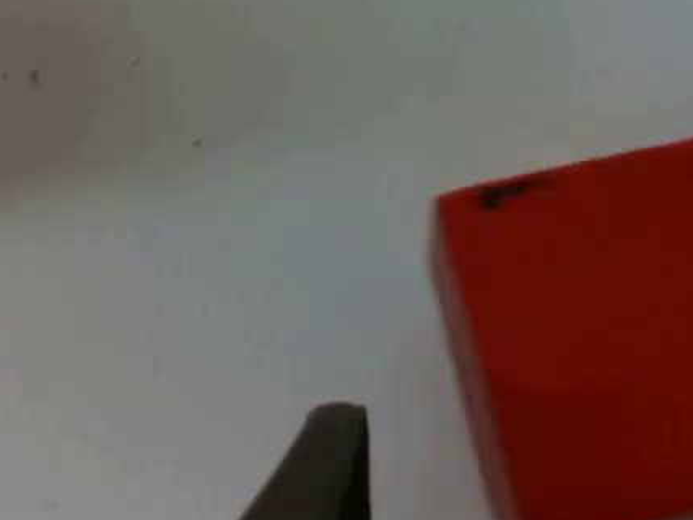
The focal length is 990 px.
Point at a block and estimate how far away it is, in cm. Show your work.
Position in the image: (651, 329)
Endpoints: (601, 158), (691, 514)
Size in pixels = √((691 − 601)² + (514 − 158)²) = 367 px
Physical size ≈ 4.8 cm
Distance from the camera = focal length × physical size / size in pixels = 990 × 4.8 / 367 = 12.9 cm
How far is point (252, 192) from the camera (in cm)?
18.5
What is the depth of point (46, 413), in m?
0.175
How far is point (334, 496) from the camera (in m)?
0.090
